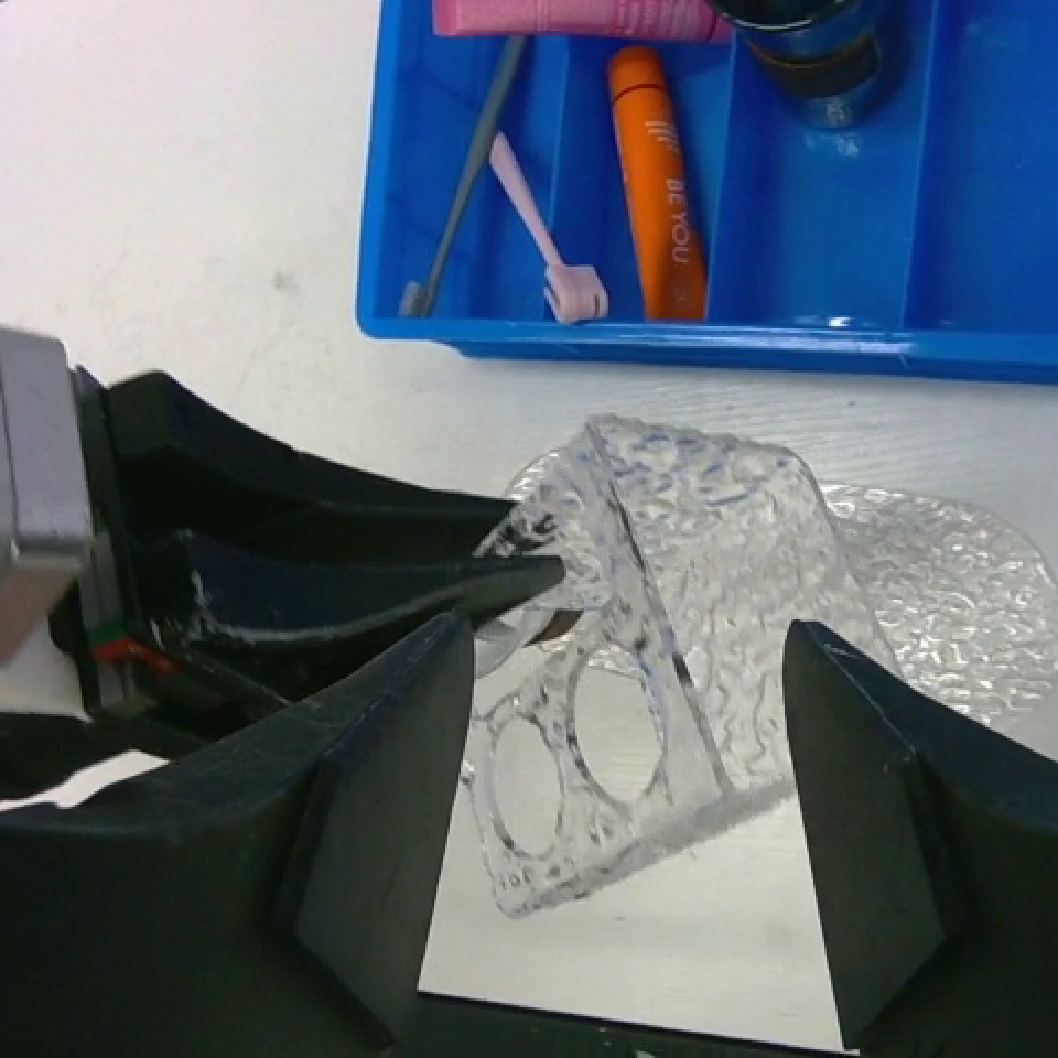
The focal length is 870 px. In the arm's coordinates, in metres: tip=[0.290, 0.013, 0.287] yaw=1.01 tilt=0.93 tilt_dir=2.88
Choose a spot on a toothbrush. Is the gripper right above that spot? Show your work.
Toothbrush: at (574, 292)
Spot straight below the gripper: (727, 605)
Gap right in the picture ≈ -0.103 m
Gap up in the picture ≈ 0.118 m
Picture right, in the arm's axes = (cos(yaw), sin(yaw)) = (cos(1.01), sin(1.01)) = (0.532, 0.847)
Picture up, in the arm's axes = (-sin(yaw), cos(yaw)) = (-0.847, 0.532)
Move = gap right * picture right + gap up * picture up = -0.103 * (0.532, 0.847) + 0.118 * (-0.847, 0.532) = (-0.155, -0.024) m
Goal = tip + move = (0.290, 0.013) + (-0.155, -0.024) = (0.135, -0.011) m
Distance to move = sqrt((-0.155)^2 + (-0.024)^2) = 0.157 m
Lined up (within 0.02 m)? 0.157 >= 0.02, so no
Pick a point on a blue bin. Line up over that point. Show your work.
Blue bin: at (986, 232)
Spot straight below the gripper: (727, 605)
Gap right in the picture ≈ 0.061 m
Gap up in the picture ≈ 0.154 m
Picture right, in the arm's axes = (cos(yaw), sin(yaw)) = (cos(1.01), sin(1.01)) = (0.532, 0.847)
Picture up, in the arm's axes = (-sin(yaw), cos(yaw)) = (-0.847, 0.532)
Move = gap right * picture right + gap up * picture up = 0.061 * (0.532, 0.847) + 0.154 * (-0.847, 0.532) = (-0.098, 0.134) m
Goal = tip + move = (0.290, 0.013) + (-0.098, 0.134) = (0.192, 0.147) m
Distance to move = sqrt((-0.098)^2 + 0.134^2) = 0.166 m
Lined up before the move (within 0.02 m)? 0.166 >= 0.02, so no
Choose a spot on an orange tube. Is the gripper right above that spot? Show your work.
Orange tube: at (642, 115)
Spot straight below the gripper: (727, 605)
Gap right in the picture ≈ -0.096 m
Gap up in the picture ≈ 0.220 m
Picture right, in the arm's axes = (cos(yaw), sin(yaw)) = (cos(1.01), sin(1.01)) = (0.532, 0.847)
Picture up, in the arm's axes = (-sin(yaw), cos(yaw)) = (-0.847, 0.532)
Move = gap right * picture right + gap up * picture up = -0.096 * (0.532, 0.847) + 0.220 * (-0.847, 0.532) = (-0.237, 0.036) m
Goal = tip + move = (0.290, 0.013) + (-0.237, 0.036) = (0.053, 0.049) m
Distance to move = sqrt((-0.237)^2 + 0.036^2) = 0.240 m
Lined up (within 0.02 m)? 0.240 >= 0.02, so no
